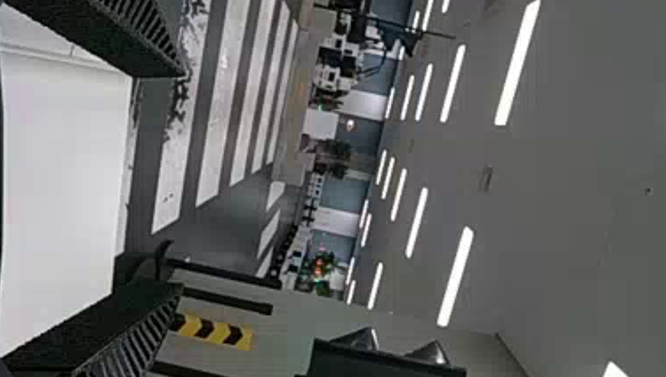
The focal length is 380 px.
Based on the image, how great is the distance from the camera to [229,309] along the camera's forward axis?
8.891 ft

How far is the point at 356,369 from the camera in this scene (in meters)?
1.730

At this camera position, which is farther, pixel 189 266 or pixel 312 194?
pixel 312 194

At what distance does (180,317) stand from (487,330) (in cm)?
255.5

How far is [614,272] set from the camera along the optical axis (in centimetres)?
212.2

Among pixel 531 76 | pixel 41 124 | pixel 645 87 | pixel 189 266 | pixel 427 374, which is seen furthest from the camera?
pixel 531 76

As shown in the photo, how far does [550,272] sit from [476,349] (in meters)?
0.802

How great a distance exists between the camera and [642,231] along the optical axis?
1994 mm

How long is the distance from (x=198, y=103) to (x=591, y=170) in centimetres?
272.8

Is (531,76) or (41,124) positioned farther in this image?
(531,76)

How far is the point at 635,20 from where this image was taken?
237.6 cm

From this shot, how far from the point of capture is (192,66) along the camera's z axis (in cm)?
255.1

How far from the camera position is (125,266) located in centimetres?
225.4

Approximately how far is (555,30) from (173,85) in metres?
3.182

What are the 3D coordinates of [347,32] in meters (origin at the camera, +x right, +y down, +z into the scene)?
(0.343, -3.648, 8.834)

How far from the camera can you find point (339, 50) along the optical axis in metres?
8.887

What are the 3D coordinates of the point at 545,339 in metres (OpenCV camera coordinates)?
(1.414, 1.006, 2.591)

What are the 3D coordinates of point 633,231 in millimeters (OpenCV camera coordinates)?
(1581, 227, 2044)

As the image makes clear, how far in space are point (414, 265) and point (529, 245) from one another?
3.357 m

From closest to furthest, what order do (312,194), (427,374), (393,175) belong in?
(427,374) → (393,175) → (312,194)

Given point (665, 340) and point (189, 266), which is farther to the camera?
point (189, 266)

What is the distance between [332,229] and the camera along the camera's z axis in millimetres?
13580

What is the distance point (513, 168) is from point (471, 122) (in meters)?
1.590
